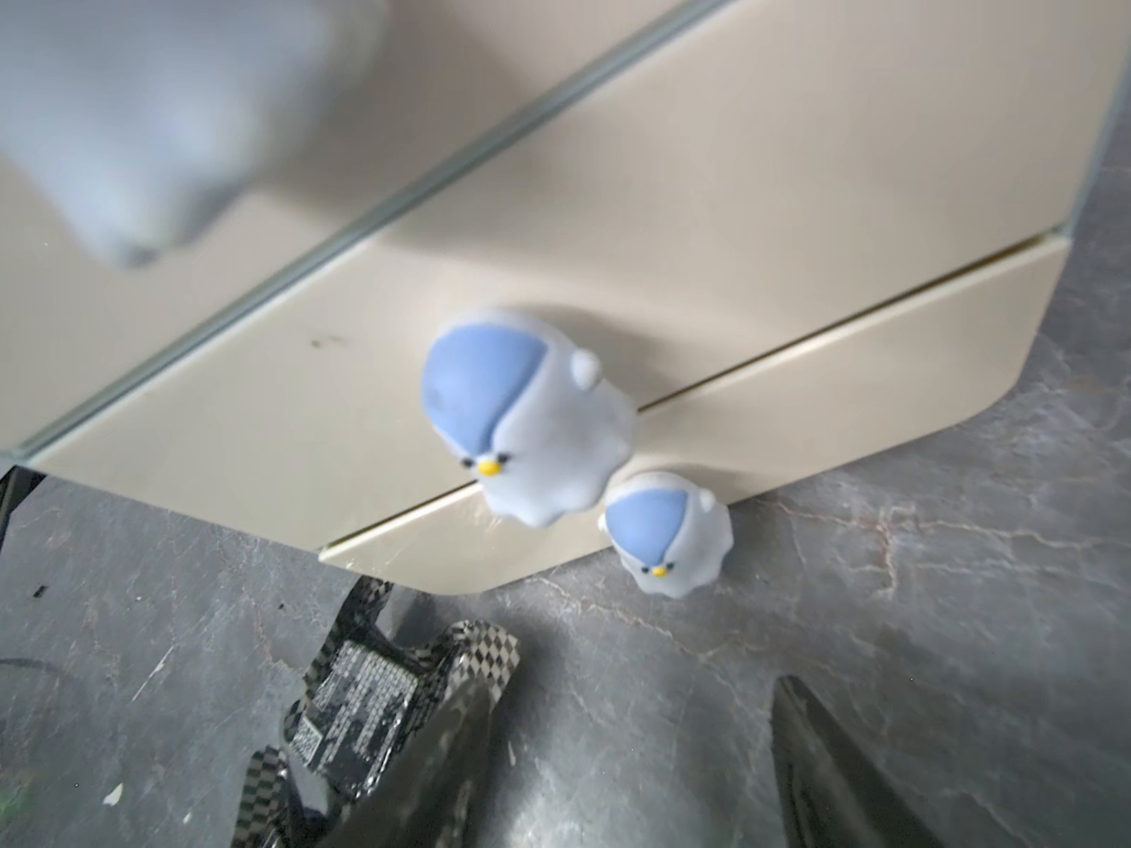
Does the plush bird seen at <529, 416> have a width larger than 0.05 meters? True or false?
False
